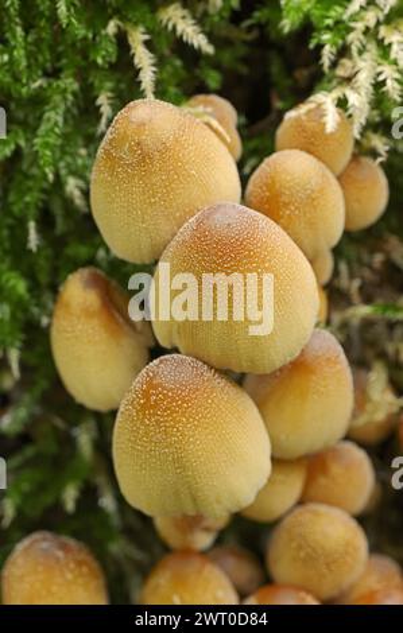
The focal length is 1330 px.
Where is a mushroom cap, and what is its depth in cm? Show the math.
Location: (241, 259)
Edges: (212, 206), (267, 371)
Span in pixels = sqrt((267 - 212)^2 + (371 - 206)^2) = 174 px
Physical span ≈ 2.1 cm
Distance = focal length * physical span / span in pixels = 1330 * 2.1 / 174 = 16.1 cm
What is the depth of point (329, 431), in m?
0.181
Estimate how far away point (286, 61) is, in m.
0.206
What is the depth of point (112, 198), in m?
0.168
